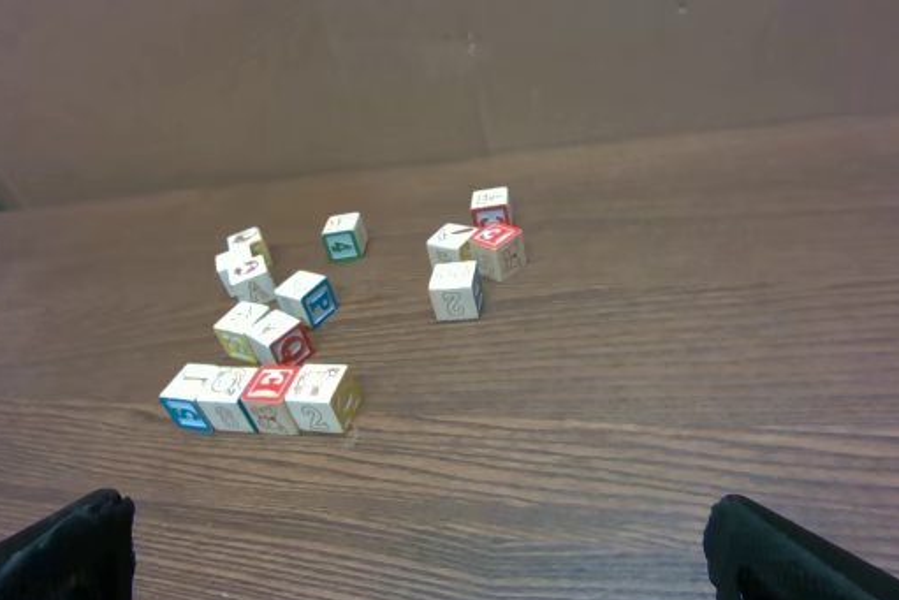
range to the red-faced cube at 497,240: 41.4 centimetres
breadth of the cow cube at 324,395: 4.6 centimetres
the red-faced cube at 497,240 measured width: 3.7 centimetres
